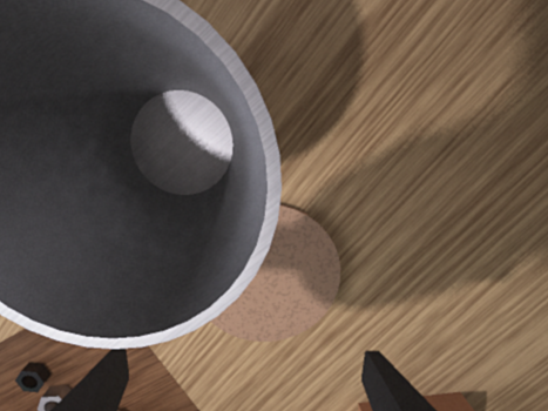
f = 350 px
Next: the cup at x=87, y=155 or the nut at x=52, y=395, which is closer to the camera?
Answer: the cup
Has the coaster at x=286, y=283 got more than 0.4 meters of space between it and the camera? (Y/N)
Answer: N
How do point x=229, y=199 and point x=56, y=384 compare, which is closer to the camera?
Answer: point x=229, y=199
